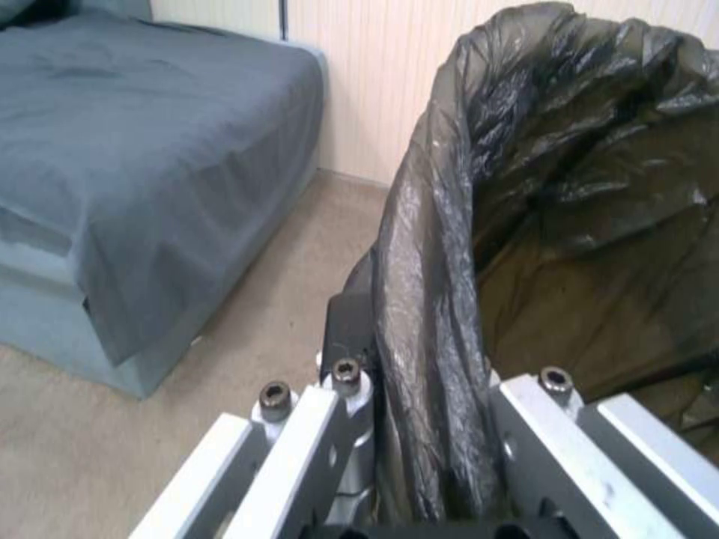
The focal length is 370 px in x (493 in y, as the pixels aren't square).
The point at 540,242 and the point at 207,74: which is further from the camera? The point at 207,74
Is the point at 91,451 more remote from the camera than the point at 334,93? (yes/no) No
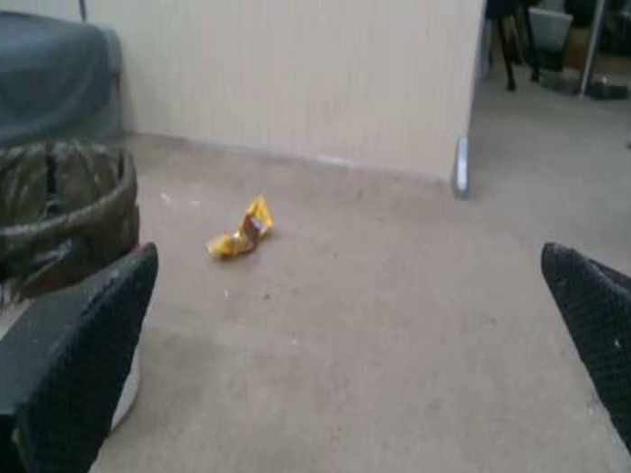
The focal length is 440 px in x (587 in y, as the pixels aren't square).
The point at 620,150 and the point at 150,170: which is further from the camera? The point at 620,150
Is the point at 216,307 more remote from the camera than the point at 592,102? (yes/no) No
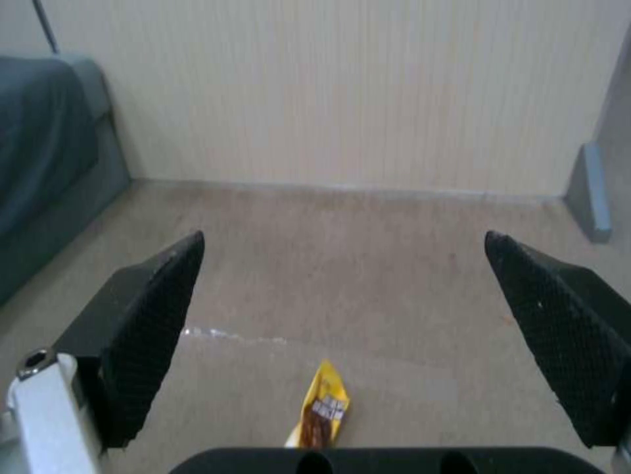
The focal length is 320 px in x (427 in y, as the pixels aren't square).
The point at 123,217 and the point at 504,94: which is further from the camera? The point at 123,217
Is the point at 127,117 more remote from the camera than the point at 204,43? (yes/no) Yes
